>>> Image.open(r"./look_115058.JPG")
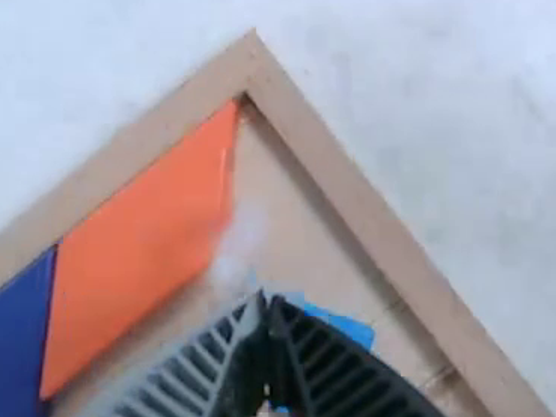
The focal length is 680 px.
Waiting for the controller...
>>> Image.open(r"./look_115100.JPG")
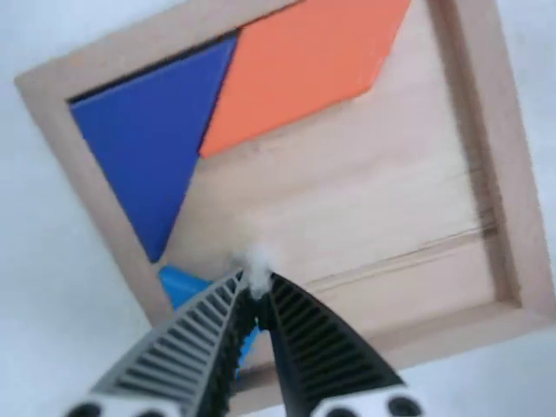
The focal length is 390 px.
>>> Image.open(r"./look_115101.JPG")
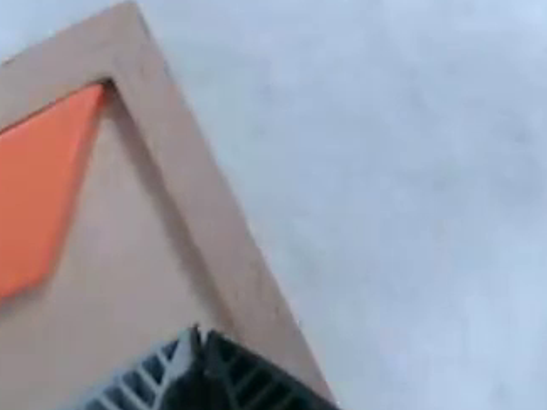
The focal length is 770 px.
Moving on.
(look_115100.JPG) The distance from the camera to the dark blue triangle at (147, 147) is 10.5 centimeters.
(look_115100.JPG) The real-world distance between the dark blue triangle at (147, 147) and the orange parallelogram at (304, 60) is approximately 4.6 centimeters.
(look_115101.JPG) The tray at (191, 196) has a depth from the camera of 12.6 centimeters.
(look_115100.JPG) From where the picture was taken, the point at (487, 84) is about 10.2 centimeters away.
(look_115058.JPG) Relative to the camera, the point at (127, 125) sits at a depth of 14.8 centimeters.
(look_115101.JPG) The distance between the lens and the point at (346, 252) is 13.2 centimeters.
